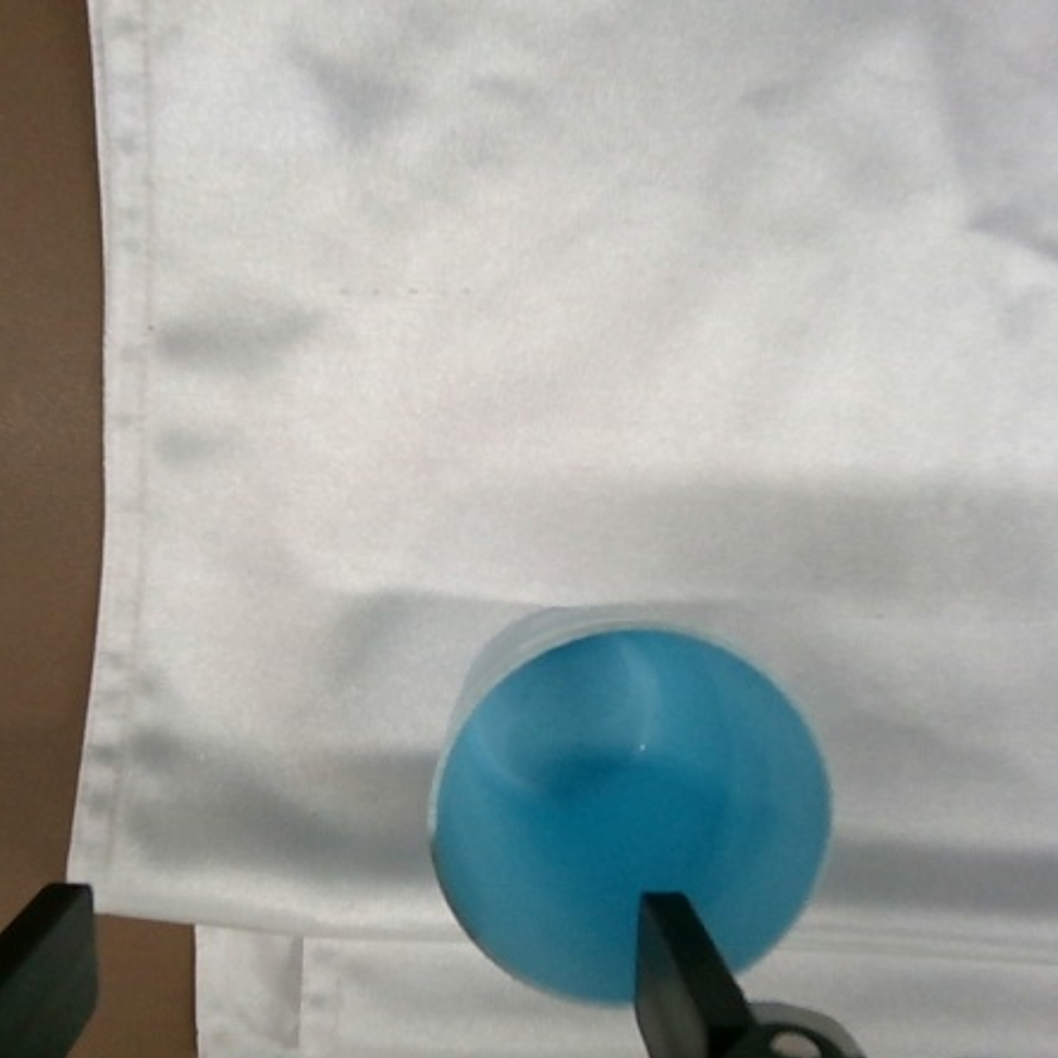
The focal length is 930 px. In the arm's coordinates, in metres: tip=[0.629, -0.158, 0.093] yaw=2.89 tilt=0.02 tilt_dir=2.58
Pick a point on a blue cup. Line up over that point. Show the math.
Blue cup: at (622, 763)
Spot straight below the gripper: (382, 782)
Error right in the picture ≈ 0.066 m
Error up in the picture ≈ 0.003 m
Picture right, in the arm's axes = (cos(yaw), sin(yaw)) = (cos(2.89), sin(2.89)) = (-0.969, 0.249)
Picture up, in the arm's axes = (-sin(yaw), cos(yaw)) = (-0.249, -0.969)
Move = error right × picture right + error up × picture up = 0.066 × (-0.969, 0.249) + 0.003 × (-0.249, -0.969) = (-0.065, 0.014) m
Goal = tip + move = (0.629, -0.158) + (-0.065, 0.014) = (0.564, -0.144) m
Distance to move = √((-0.065)² + 0.014²) = 0.066 m
Lined up before the move (within 0.02 m)? 0.066 ≥ 0.02, so no
